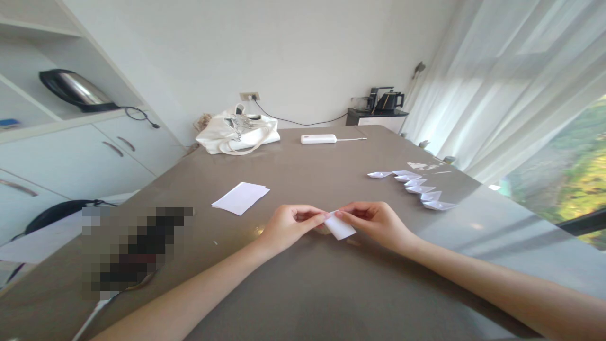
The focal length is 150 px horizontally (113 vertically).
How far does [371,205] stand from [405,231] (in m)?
0.060

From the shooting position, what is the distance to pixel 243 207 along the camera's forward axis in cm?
33.2

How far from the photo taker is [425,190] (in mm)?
351

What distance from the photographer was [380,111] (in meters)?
1.249

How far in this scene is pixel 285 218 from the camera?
0.739 feet

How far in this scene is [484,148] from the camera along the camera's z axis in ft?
2.725

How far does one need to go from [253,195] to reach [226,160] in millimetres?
311

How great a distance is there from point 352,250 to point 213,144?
0.598 meters

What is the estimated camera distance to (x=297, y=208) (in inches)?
9.44

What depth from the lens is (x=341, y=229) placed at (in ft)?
0.758

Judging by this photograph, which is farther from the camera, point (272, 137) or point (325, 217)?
point (272, 137)

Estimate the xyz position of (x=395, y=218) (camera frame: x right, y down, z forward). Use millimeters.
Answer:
(128, 89, 218)

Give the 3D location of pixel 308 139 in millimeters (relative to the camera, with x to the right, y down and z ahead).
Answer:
(12, -179, 629)

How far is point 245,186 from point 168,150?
3.444 feet

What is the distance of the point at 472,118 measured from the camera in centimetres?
93.5

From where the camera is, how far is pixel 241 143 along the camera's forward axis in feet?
1.917

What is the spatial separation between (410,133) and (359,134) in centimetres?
102.7

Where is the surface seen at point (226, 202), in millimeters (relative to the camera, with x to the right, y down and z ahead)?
(-183, 94, 348)

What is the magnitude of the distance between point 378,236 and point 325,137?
0.525 meters
